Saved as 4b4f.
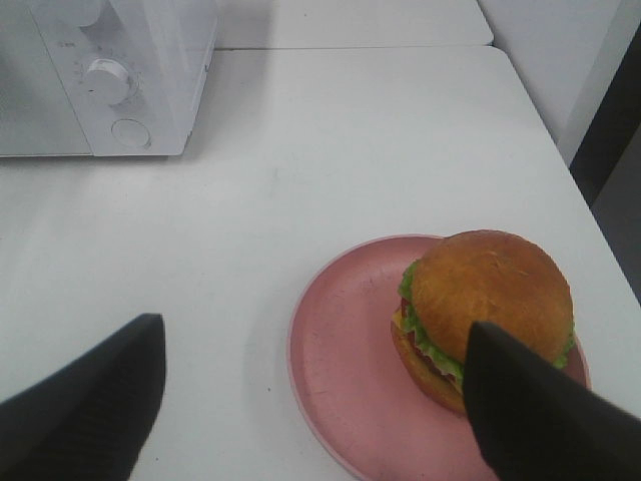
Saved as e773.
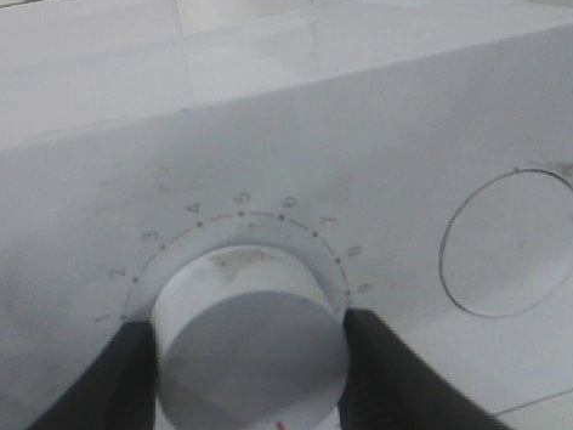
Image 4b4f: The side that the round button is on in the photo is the left.
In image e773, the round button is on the right.
